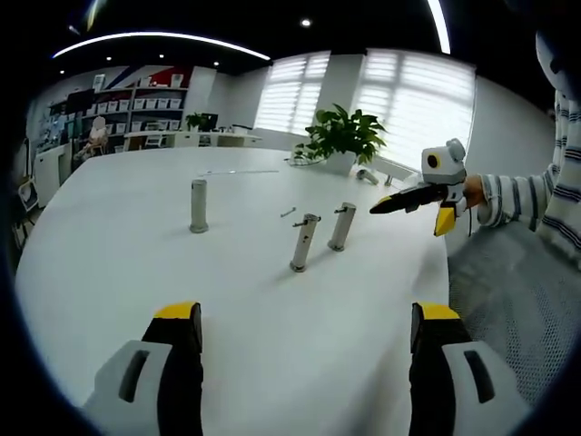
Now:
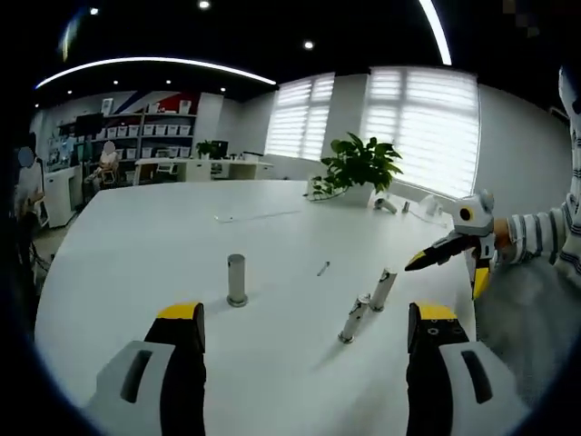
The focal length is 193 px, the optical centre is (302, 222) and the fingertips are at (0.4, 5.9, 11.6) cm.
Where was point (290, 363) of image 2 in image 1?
[235, 280]
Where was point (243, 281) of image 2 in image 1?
[204, 207]
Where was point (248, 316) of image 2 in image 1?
[206, 241]
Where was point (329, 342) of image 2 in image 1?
[280, 268]
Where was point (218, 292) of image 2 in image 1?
[183, 222]
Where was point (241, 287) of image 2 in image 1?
[202, 214]
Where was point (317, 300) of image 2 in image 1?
[276, 234]
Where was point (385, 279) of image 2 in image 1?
[342, 211]
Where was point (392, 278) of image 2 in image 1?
[351, 213]
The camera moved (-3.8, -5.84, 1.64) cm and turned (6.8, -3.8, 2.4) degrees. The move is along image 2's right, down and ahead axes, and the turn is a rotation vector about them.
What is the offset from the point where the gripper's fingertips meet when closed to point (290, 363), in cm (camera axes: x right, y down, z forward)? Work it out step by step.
Same point in image 1: (235, 280)
Lens distortion: too large to triangulate
Depth by eye ≈ 14.9 cm
Right of the camera ≈ -1.2 cm
Down from the camera ≈ 13.7 cm
From the fingertips = (right, down, depth) − fingertips = (-1.2, 13.7, 14.9) − (0.4, 5.9, 11.6) = (-1.6, 7.8, 3.3) cm
Would the fingertips close on that exact spot? no
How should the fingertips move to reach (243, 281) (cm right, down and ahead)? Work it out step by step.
Same point in image 1: (204, 207)
Lens distortion: too large to triangulate
Depth by eye ≈ 21.0 cm
Right of the camera ≈ -6.9 cm
Down from the camera ≈ 6.9 cm
From the fingertips = (right, down, depth) − fingertips = (-6.9, 6.9, 21.0) − (0.4, 5.9, 11.6) = (-7.3, 1.0, 9.4) cm
Would the fingertips close on that exact spot? no
